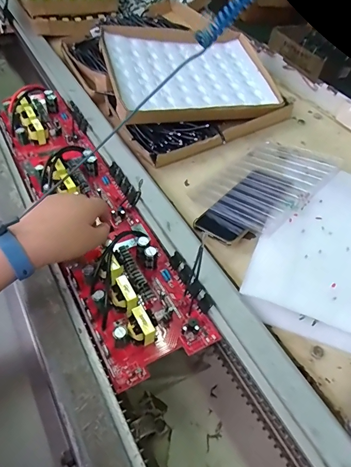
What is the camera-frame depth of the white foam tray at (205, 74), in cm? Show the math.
Edge pixels: (114, 74), (269, 82)
Physical size across the line of sight ≈ 29.9 cm
Apparent size = √((269 − 114)² + (82 − 74)²) = 155 px
Focal length ≈ 350 px
Depth = focal length × physical size ÷ apparent size = 350 × 29.9 ÷ 155 = 67.5 cm
